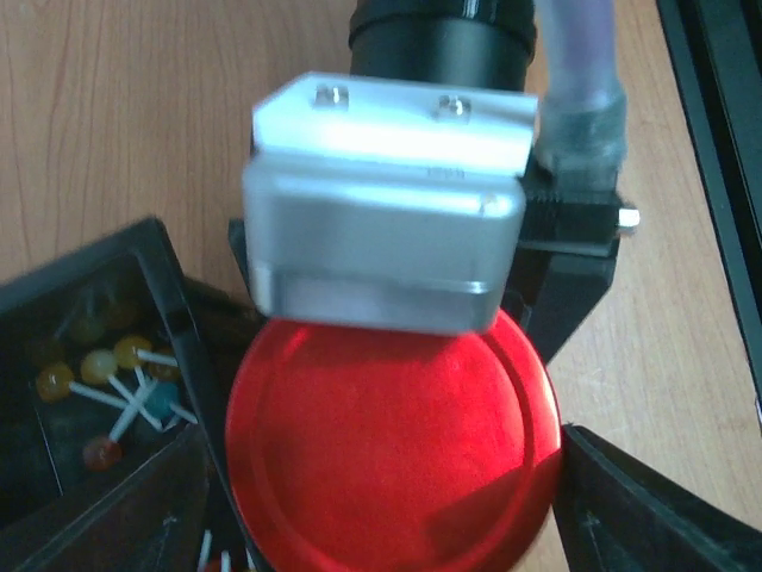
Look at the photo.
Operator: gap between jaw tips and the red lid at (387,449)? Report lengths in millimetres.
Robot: ~10 mm.
